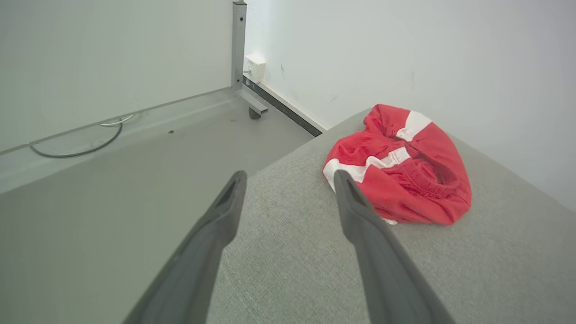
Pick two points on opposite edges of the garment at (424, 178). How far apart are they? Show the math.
Real span ≈ 17.1 cm
Edges: (350, 135), (470, 206)
Span in the image = √((470 − 350)² + (206 − 135)²) = 139 px
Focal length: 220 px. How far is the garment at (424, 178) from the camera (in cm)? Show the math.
Distance = focal length × real span ÷ span in the image = 220 × 17.1 ÷ 139 = 27.1 cm
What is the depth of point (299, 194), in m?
0.269
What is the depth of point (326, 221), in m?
0.245
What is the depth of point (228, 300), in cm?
20.1
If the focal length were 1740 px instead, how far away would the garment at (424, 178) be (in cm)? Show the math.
Distance = focal length × real span ÷ span in the image = 1740 × 17.1 ÷ 139 = 214.1 cm
